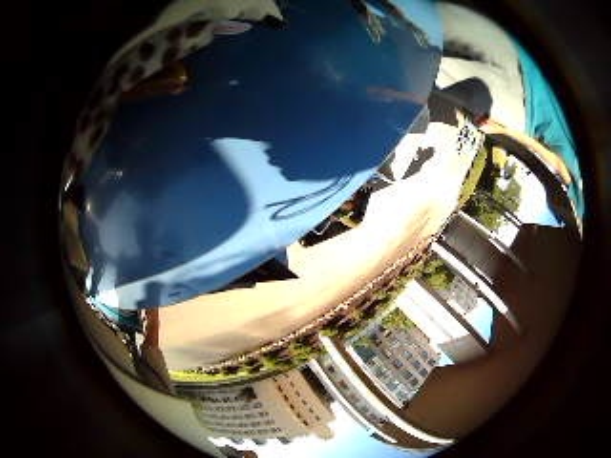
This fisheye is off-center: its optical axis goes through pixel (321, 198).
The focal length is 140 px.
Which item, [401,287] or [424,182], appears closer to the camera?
[424,182]

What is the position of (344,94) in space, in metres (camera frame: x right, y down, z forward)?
(0.021, -0.100, 0.099)

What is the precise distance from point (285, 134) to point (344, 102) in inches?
2.38

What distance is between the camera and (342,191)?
163 mm

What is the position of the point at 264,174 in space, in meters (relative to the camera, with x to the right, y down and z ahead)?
(-0.043, -0.030, 0.105)

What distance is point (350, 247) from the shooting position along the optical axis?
2011 millimetres

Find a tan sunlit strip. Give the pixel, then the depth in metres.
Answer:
(363, 249), 2.307 metres

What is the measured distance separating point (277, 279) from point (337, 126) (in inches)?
13.69

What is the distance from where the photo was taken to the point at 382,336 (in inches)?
202.55

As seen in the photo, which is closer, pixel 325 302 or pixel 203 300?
pixel 203 300

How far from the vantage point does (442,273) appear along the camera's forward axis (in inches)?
248.07

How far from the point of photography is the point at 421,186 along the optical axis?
231.5cm

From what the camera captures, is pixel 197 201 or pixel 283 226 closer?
pixel 197 201

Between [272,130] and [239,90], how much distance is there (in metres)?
0.036

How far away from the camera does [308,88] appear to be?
0.084 meters

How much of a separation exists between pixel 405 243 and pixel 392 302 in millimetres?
3540

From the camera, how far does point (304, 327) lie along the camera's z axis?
3.375 metres

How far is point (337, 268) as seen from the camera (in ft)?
7.080
